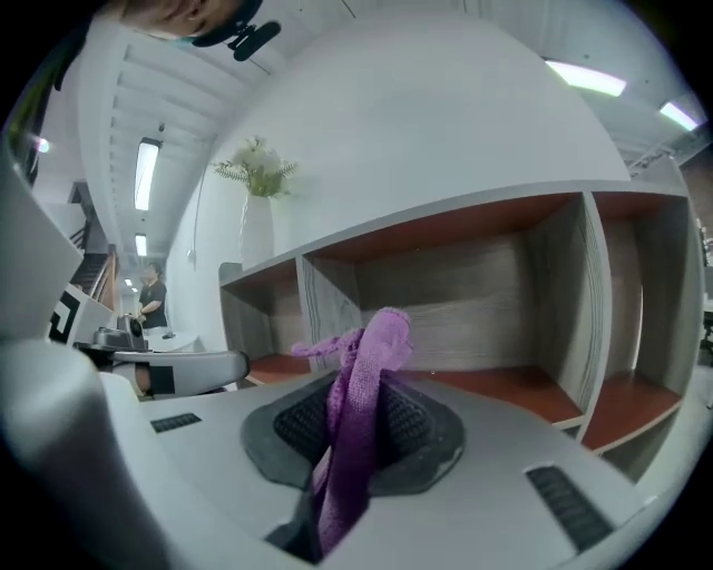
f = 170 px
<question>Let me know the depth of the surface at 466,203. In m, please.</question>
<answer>0.118 metres.</answer>
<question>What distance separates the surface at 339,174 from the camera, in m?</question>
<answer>0.335 metres.</answer>
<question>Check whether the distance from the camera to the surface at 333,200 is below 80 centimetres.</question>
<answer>Yes.</answer>
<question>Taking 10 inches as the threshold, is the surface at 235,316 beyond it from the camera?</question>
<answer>Yes.</answer>
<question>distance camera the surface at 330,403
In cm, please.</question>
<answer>8.7 centimetres.</answer>
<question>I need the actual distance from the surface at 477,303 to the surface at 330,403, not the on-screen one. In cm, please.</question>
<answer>24.3 centimetres.</answer>
